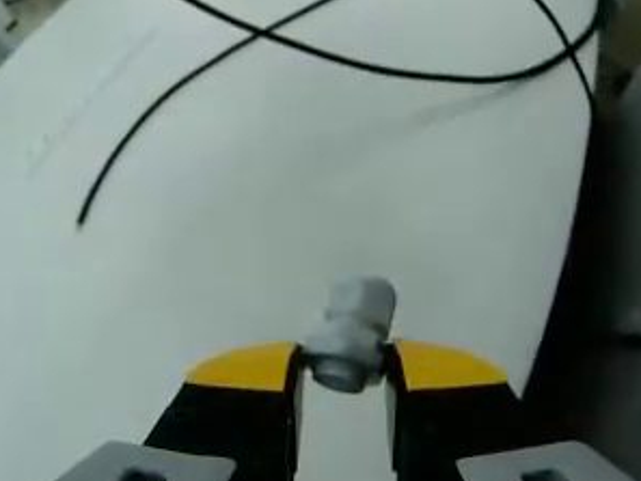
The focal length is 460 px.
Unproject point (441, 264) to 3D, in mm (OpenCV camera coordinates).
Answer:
(70, 15, 262)

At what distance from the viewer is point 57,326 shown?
1.122 ft

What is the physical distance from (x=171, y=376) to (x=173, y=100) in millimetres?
299

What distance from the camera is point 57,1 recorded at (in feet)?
10.589

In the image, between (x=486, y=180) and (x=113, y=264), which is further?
(x=113, y=264)

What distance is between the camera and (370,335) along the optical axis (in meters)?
0.118

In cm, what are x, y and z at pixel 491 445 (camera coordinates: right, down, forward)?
(2.8, 3.7, 7.0)

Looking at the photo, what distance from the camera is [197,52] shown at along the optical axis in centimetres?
49.6

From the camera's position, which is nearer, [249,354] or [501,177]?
[249,354]

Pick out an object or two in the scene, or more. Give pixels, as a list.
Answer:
- cable gland [350, 324]

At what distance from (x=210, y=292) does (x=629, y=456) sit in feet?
0.893

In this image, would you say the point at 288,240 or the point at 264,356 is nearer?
the point at 264,356

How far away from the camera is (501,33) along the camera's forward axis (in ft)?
1.115

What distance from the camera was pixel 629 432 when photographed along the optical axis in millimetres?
174

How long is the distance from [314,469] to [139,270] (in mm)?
205

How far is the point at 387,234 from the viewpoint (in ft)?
0.937

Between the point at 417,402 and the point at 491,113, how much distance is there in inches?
10.59

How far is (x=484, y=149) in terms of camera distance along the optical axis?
0.290 m
